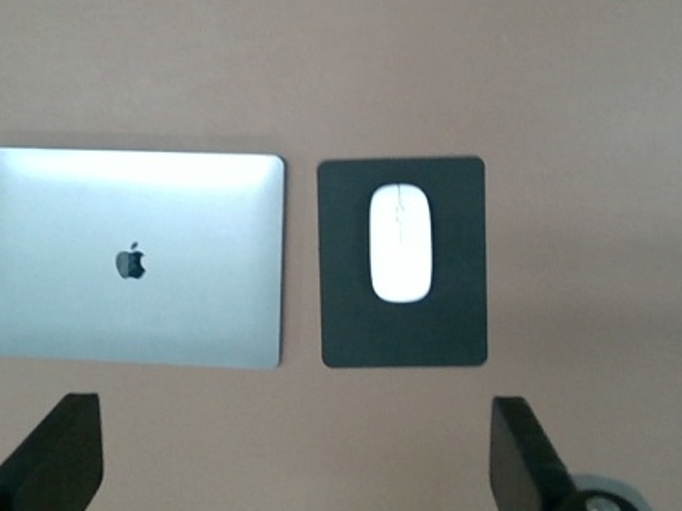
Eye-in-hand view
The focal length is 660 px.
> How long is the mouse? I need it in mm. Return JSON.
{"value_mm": 114}
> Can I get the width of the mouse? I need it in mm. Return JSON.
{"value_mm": 60}
